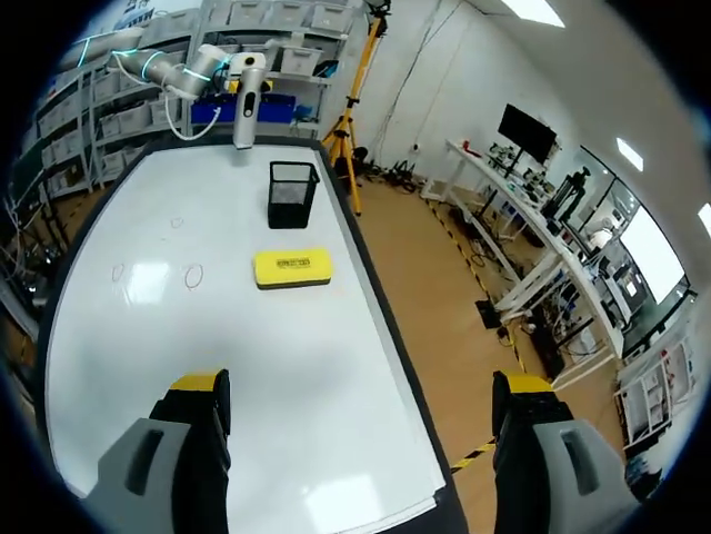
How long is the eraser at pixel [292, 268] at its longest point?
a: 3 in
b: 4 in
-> b: 4 in
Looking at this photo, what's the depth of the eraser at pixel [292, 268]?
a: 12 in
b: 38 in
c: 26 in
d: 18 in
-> a: 12 in
